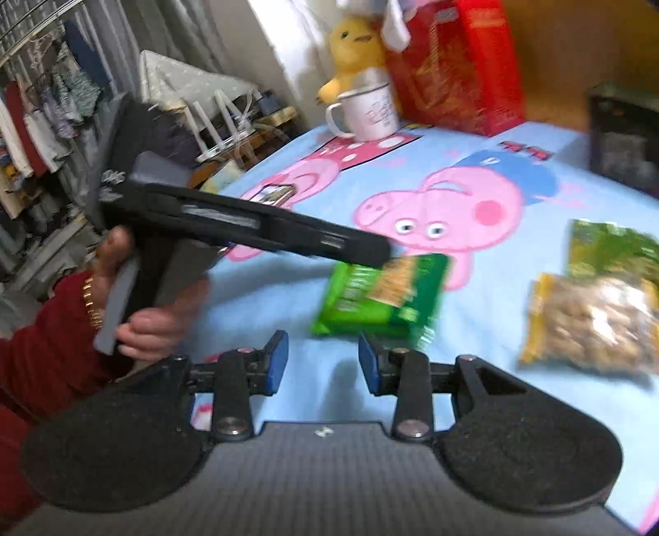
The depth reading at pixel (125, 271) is 17.1 cm.
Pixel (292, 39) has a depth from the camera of 64.1 cm.
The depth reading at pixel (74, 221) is 150.7 cm.
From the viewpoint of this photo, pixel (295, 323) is 22.5 cm away.
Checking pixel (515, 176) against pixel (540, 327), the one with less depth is pixel (540, 327).
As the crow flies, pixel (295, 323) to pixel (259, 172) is 40.8 cm.
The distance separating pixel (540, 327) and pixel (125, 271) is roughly 24.8 cm.
